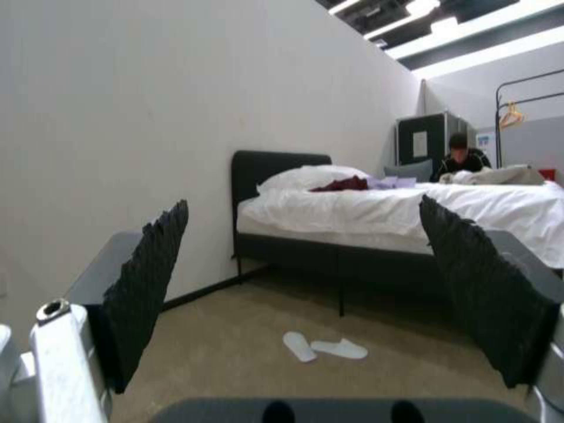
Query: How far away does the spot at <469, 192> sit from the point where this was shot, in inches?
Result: 50.9 in.
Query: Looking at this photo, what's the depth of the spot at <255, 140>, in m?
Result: 2.529 m.
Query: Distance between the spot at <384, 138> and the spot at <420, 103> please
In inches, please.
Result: 75.8 in.
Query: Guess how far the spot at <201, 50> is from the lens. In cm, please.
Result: 212.6 cm.
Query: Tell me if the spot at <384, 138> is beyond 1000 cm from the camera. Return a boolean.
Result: False
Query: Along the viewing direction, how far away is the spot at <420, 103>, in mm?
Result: 5806 mm.
